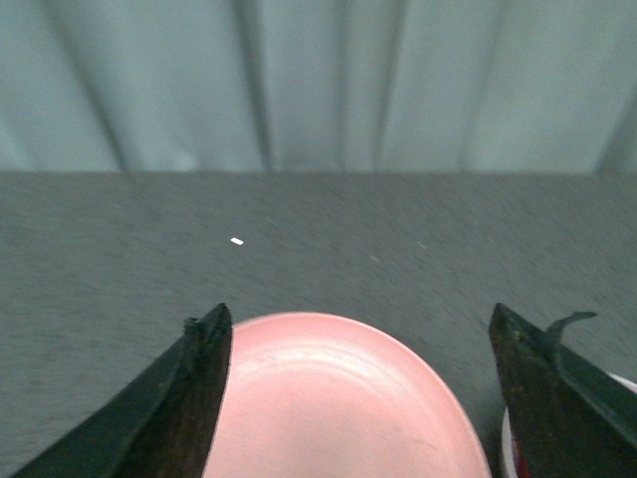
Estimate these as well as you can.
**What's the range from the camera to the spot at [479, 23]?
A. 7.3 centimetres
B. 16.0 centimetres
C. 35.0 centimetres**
C

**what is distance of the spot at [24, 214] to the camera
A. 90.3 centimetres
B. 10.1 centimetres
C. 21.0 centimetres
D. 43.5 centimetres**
D

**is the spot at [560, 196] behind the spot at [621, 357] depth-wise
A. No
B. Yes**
B

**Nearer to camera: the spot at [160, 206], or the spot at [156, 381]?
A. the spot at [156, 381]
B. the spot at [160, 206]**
A

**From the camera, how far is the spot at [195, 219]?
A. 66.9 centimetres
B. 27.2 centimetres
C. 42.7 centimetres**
C

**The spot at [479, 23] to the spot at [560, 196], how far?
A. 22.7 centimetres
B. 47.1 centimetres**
A

